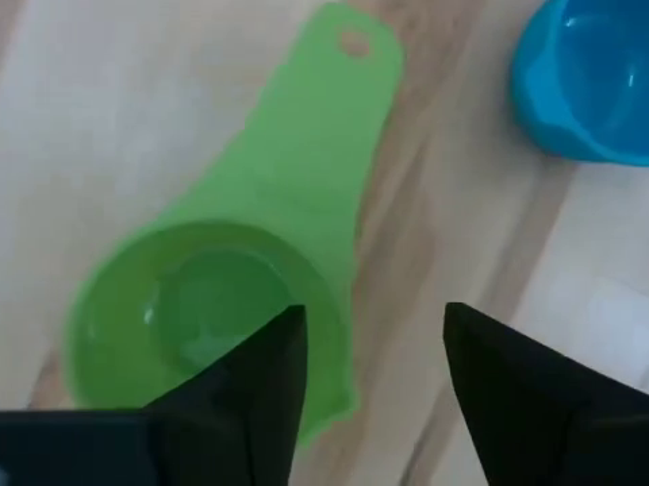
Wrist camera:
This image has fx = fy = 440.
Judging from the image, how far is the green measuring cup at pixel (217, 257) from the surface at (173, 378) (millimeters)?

38 mm

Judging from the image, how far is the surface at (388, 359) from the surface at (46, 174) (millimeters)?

131 mm

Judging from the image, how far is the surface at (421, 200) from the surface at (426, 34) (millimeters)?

59 mm

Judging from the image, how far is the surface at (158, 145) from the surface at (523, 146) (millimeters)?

130 mm

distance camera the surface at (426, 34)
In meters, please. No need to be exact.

0.15 m

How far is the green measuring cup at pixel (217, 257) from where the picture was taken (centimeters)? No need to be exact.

13 cm

